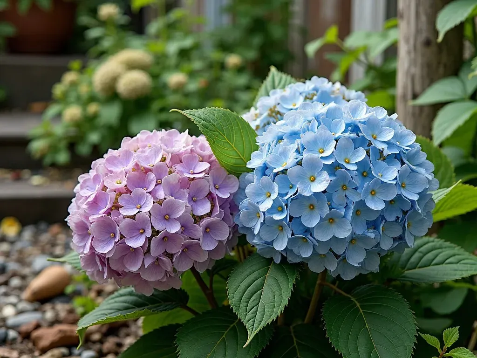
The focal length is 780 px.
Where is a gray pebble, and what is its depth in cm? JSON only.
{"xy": [23, 319], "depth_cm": 97.1}
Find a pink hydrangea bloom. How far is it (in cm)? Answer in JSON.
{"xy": [153, 211], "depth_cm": 63.6}
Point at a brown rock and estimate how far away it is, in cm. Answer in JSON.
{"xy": [55, 337], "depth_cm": 89.4}
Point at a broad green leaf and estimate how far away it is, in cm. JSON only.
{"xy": [132, 306], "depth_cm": 71.3}
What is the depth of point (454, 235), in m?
0.821
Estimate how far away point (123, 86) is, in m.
1.410
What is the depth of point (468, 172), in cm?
84.5
